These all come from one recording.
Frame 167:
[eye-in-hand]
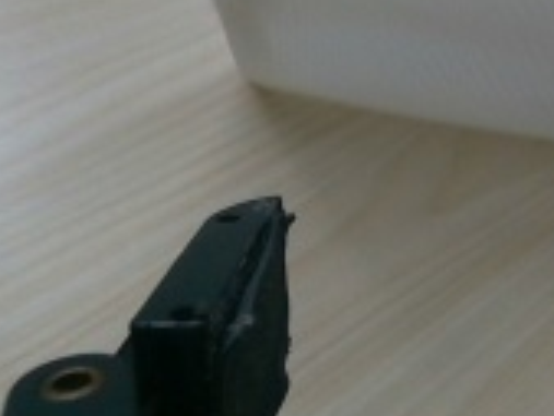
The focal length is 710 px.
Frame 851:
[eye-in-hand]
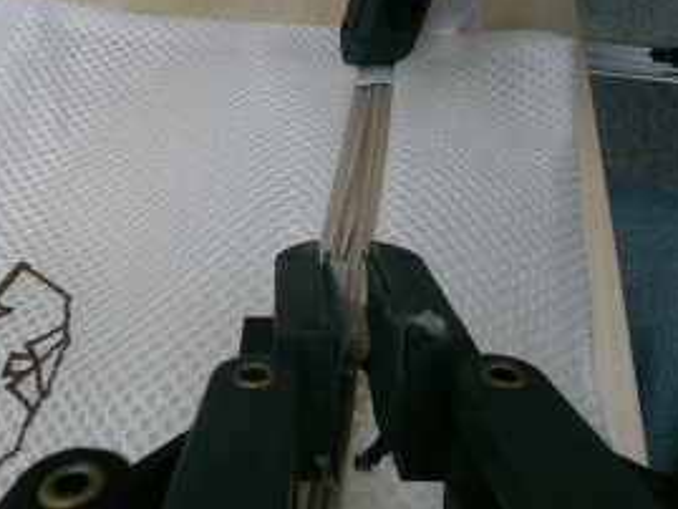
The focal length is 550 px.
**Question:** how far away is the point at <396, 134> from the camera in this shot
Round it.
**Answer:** 19 centimetres.

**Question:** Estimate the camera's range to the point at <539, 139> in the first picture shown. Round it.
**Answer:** 25 centimetres.

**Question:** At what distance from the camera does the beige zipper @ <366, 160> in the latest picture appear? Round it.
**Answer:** 18 centimetres.

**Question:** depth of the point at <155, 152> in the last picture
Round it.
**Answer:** 18 centimetres.

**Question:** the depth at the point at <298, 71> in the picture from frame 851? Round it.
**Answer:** 20 centimetres.

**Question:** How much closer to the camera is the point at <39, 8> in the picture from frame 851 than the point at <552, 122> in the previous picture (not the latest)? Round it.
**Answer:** 3 centimetres.

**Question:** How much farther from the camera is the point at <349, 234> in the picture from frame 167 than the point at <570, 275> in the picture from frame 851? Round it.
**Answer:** 5 centimetres.

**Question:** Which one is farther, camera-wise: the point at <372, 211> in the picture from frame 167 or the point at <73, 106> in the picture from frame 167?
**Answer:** The point at <73, 106> in the picture from frame 167.

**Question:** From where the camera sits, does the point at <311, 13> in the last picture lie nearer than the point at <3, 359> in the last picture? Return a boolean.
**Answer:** False

